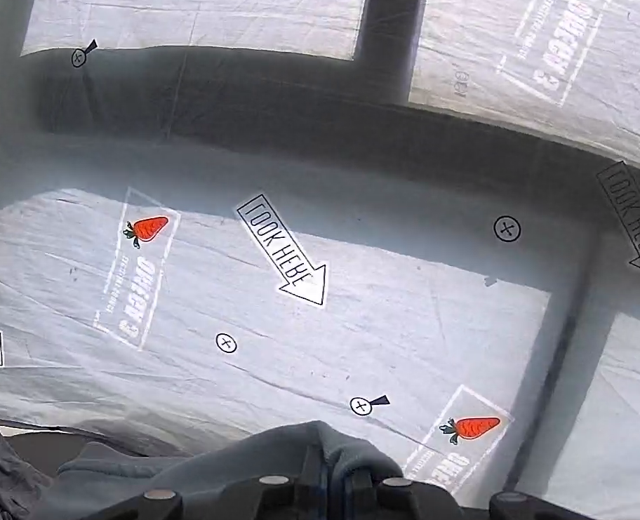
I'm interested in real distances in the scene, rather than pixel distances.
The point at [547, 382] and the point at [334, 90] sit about 40.5 centimetres from each other.
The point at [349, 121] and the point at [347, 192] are 7.8 centimetres apart.
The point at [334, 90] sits 55.0 centimetres from the camera.
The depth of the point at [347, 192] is 56.8 centimetres.
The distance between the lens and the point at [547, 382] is 55.5 centimetres.
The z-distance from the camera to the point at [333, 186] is 57.0 centimetres.
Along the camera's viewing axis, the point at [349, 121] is 55.2 centimetres out.
